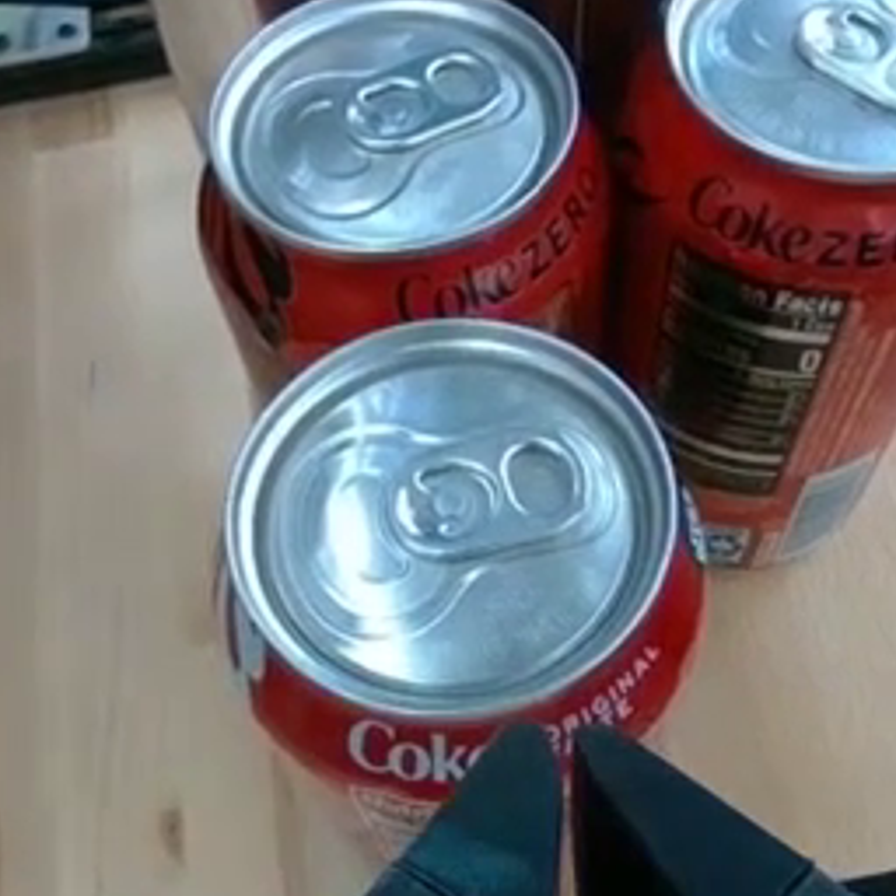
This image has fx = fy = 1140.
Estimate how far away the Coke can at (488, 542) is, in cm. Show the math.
Real span ≈ 5.8 cm
Endpoints: (234, 664), (667, 457)
Span in pixels = √((667 - 234)² + (664 - 457)²) = 480 px
Depth = focal length × real span / span in pixels = 1140 × 5.8 / 480 = 13.8 cm
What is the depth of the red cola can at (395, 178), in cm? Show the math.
Real span ≈ 5.9 cm
Endpoints: (201, 210), (598, 146)
Span in pixels = √((598 - 201)² + (210 - 146)²) = 402 px
Depth = focal length × real span / span in pixels = 1140 × 5.9 / 402 = 16.7 cm
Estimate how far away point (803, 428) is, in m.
0.201
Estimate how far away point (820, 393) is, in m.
0.191
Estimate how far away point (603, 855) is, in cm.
8.8
